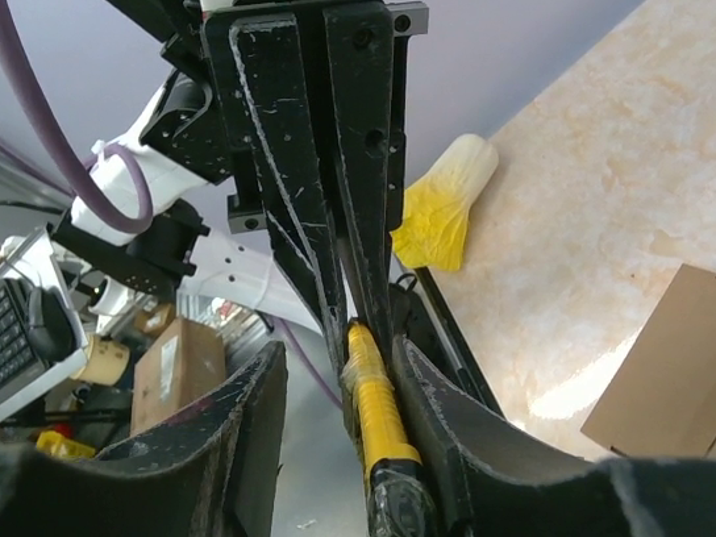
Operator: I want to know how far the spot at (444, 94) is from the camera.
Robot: 79.5 centimeters
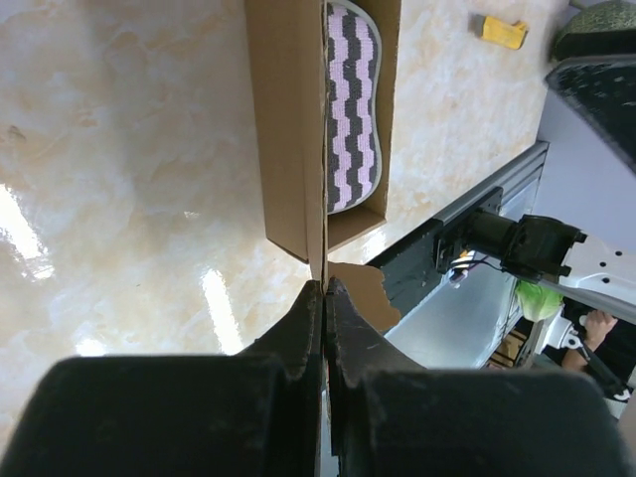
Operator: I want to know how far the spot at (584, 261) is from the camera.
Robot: 47.6 centimeters
